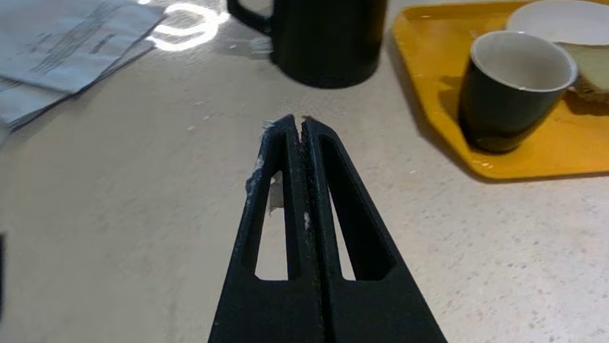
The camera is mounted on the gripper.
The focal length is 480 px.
Query: What is the depth value of the point at [22, 18]?
Result: approximately 619 millimetres
Query: What is the depth value of the point at [9, 52]?
Result: approximately 566 millimetres
Query: What is the depth value of the point at [199, 327]?
Result: approximately 377 millimetres
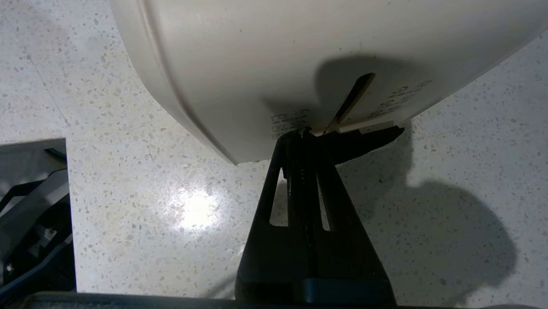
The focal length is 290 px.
Query: What is the depth value of the point at [72, 55]?
Result: approximately 228 millimetres
Query: What is the depth value of the point at [79, 24]?
Result: approximately 229 millimetres
Query: What is the depth value of the point at [407, 36]?
Result: approximately 66 millimetres
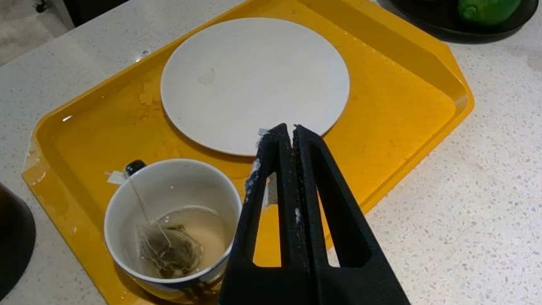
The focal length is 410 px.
Query: What is the depth value of the point at [40, 238]?
Result: approximately 360 millimetres
Query: What is the depth value of the point at [174, 21]?
Result: approximately 537 millimetres
Query: What is the depth value of the point at [405, 71]?
Result: approximately 492 millimetres
